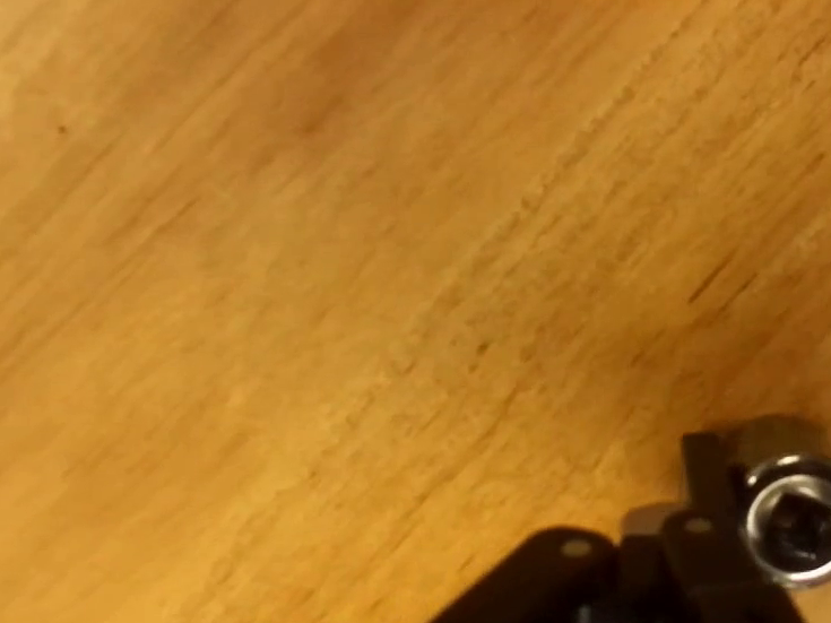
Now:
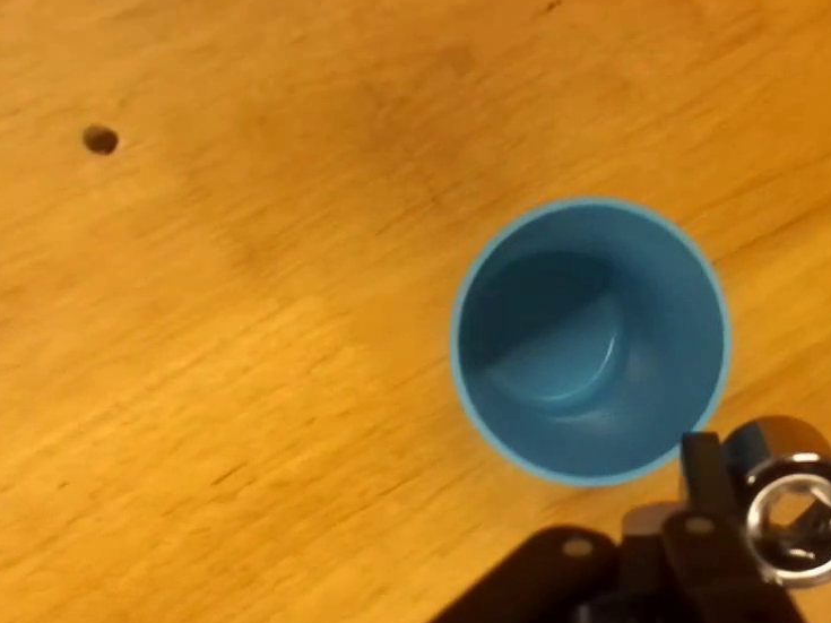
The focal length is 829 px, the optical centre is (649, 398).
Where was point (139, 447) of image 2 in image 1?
[556, 272]
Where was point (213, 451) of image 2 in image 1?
[664, 255]
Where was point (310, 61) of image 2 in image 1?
out of view
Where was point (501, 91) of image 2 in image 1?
out of view
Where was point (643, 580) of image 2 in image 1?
on the gripper
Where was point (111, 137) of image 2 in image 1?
out of view
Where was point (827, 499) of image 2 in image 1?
moved
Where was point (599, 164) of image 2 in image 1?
out of view
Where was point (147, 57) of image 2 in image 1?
out of view
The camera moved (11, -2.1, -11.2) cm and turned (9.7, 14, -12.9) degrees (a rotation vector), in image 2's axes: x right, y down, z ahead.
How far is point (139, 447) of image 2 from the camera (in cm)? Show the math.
Same point in image 1: (556, 272)
Lens distortion: small
With the camera's turn undone = (556, 272) rotated by (-9.7, -14, 12.9) degrees = (361, 368)
Parallax in x = 361 - 139 = 222 px
Pixels from centre = 361 - 649 = -288 px
Depth = (focal length * move right - pixels from centre * move ahead) / parallax = (829 * 11 - (-288) * (-11.2)) / 222 = (9119 - 3225.6) / 222 = 5893.4 / 222 = 26.5 cm
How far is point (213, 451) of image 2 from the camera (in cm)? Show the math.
Same point in image 1: (664, 255)
Lens distortion: small
With the camera's turn undone = (664, 255) rotated by (-9.7, -14, 12.9) degrees = (477, 379)
Parallax in x = 477 - 213 = 264 px
Pixels from centre = 477 - 649 = -172 px
Depth = (focal length * move right - pixels from centre * move ahead) / parallax = (829 * 11 - (-172) * (-11.2)) / 264 = (9119 - 1926.4) / 264 = 7192.6 / 264 = 27.2 cm
